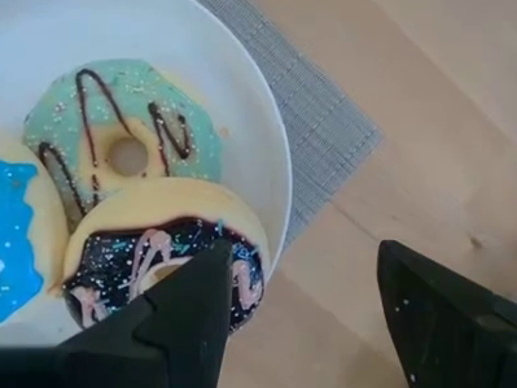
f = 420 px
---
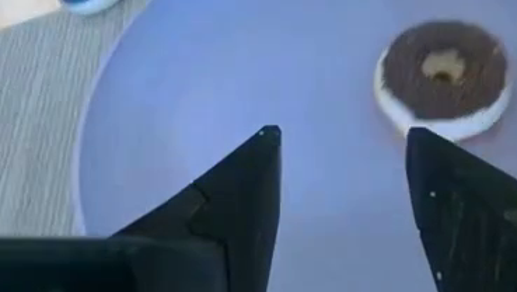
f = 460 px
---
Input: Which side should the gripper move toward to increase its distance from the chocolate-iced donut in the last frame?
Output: left
